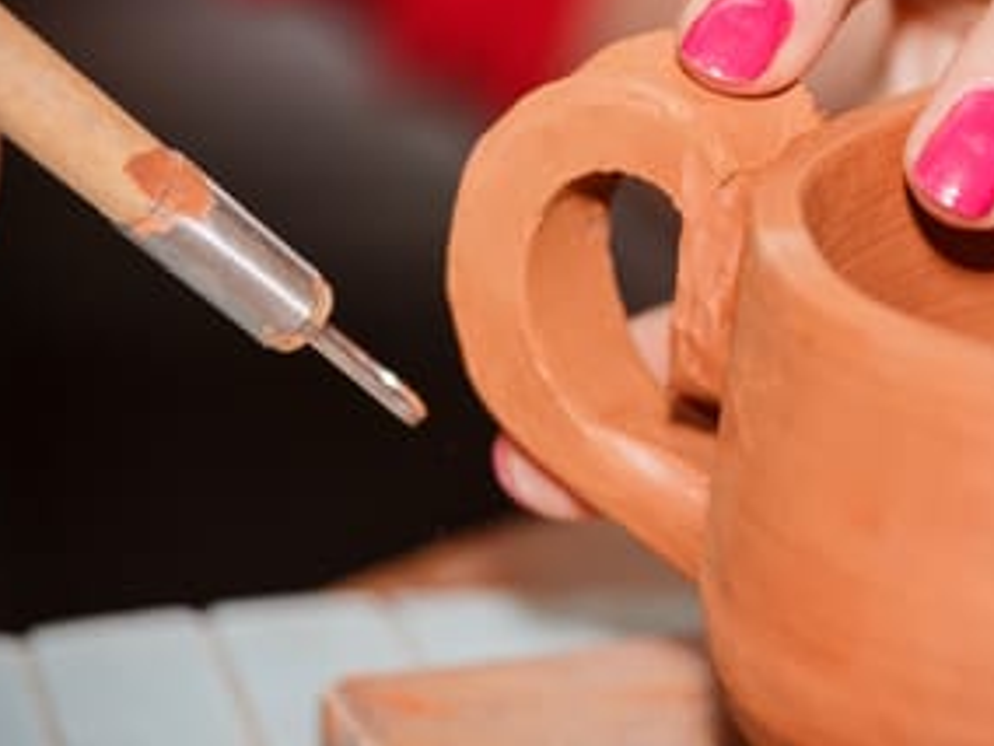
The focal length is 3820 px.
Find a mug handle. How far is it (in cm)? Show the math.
Pixel: (572, 278)
Edges: (593, 502), (628, 40)
Size in pixels = √((628 - 593)² + (502 - 40)²) = 463 px
Physical size ≈ 4.9 cm
Depth = focal length × physical size / size in pixels = 3820 × 4.9 / 463 = 40.4 cm
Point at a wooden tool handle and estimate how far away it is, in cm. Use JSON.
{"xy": [57, 110], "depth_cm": 37.6}
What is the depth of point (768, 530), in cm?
36.1
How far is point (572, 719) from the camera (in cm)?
44.0
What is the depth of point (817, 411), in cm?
35.3
